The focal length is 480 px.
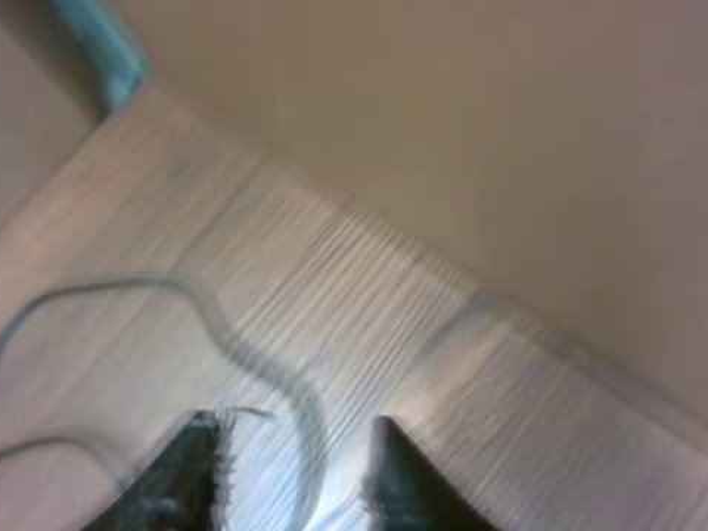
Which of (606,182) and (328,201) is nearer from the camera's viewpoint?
(606,182)

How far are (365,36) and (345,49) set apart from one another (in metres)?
0.019

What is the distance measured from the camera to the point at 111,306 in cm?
38.6

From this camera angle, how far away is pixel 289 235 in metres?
0.394

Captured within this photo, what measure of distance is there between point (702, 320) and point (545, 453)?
0.141 meters

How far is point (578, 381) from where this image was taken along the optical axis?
1.121 ft

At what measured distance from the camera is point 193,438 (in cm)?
7.8

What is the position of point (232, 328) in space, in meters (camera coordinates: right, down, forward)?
(-0.097, 0.050, 0.372)

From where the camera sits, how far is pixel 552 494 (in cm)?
32.1

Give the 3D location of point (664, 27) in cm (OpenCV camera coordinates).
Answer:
(8.2, -6.3, 13.5)

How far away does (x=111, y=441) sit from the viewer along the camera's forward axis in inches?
13.83

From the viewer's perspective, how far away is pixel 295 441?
342mm

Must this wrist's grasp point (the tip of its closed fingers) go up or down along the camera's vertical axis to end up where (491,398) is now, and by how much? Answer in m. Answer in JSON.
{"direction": "down", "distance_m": 0.058}

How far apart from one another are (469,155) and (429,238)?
0.125 m

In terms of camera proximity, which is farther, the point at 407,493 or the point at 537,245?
the point at 537,245

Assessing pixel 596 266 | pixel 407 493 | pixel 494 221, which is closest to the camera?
pixel 407 493

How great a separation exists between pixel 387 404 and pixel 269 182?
0.208m

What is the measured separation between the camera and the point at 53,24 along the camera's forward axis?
14.32 inches

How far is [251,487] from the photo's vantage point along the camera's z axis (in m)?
0.334

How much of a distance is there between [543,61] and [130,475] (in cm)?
36.8

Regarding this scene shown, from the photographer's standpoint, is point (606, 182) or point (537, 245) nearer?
point (606, 182)

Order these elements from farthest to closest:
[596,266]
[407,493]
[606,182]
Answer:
1. [596,266]
2. [606,182]
3. [407,493]

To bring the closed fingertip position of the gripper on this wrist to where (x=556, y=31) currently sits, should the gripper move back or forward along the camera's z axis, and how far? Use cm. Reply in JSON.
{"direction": "forward", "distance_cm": 6.0}

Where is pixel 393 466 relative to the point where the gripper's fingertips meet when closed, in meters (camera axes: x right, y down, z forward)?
(0.017, 0.000, -0.012)

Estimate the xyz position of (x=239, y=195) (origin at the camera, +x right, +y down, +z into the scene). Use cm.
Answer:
(-10.0, -6.1, 40.9)

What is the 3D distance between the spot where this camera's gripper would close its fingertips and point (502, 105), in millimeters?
159

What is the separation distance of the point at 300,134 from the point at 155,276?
0.560 ft
